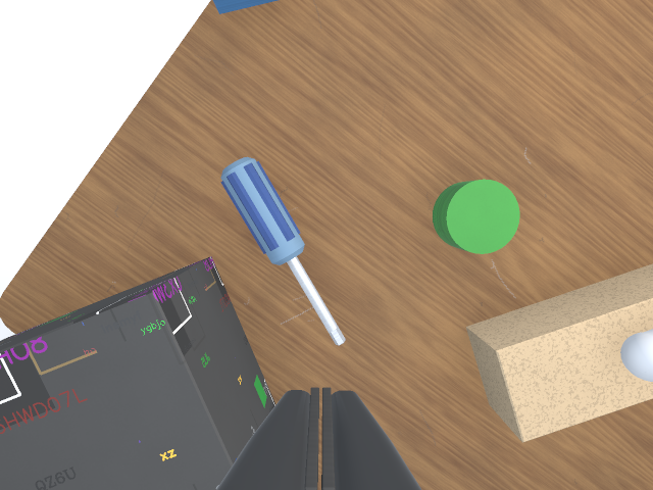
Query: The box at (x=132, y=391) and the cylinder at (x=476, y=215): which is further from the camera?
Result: cylinder
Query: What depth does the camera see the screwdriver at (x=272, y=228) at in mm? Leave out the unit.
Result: 227
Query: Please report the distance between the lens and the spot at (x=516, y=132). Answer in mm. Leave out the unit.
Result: 250
